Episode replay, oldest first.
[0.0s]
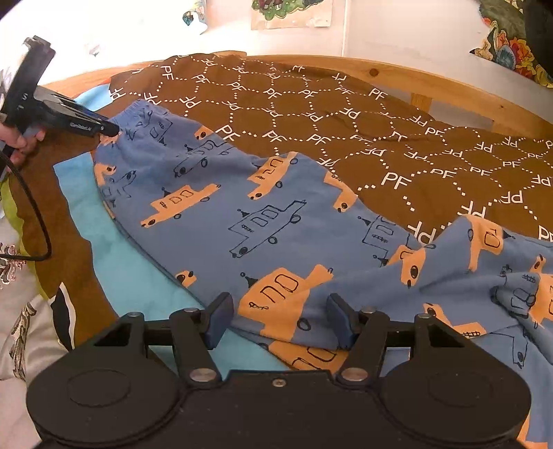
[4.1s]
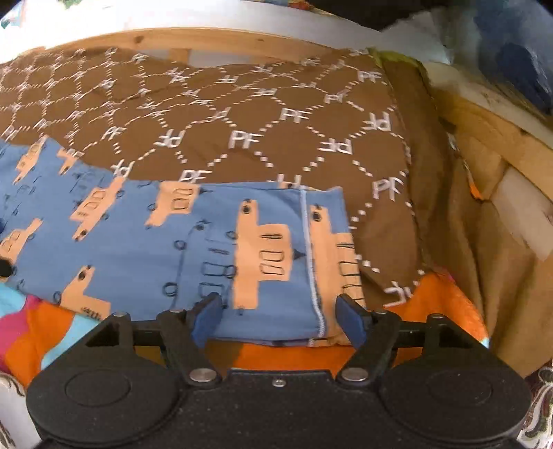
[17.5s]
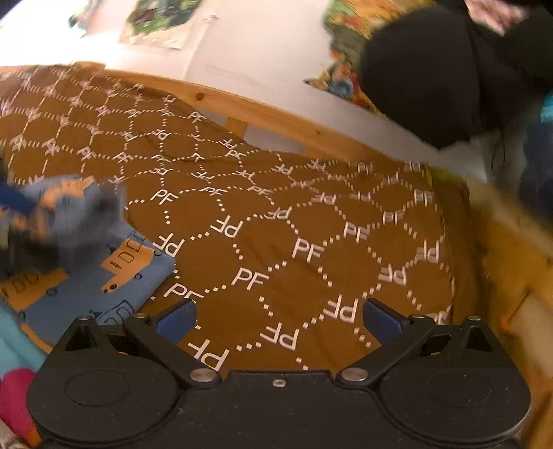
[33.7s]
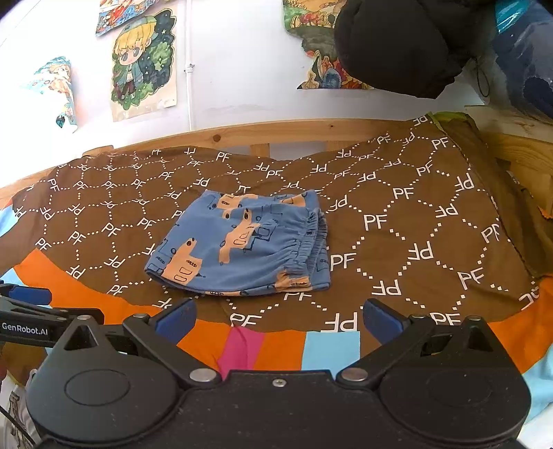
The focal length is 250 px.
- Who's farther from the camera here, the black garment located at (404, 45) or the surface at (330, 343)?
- The black garment located at (404, 45).
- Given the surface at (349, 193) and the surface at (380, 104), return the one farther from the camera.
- The surface at (380, 104).
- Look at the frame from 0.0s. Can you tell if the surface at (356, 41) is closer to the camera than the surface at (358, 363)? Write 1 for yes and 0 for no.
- 0
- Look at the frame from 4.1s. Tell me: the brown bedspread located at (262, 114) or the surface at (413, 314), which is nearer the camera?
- The surface at (413, 314).
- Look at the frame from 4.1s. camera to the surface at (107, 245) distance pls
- 175 mm.
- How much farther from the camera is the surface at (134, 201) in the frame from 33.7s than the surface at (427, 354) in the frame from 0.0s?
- 396 mm.
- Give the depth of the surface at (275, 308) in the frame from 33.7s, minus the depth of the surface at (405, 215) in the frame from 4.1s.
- 68 mm.
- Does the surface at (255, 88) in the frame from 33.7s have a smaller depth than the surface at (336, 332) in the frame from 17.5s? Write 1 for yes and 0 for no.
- 0
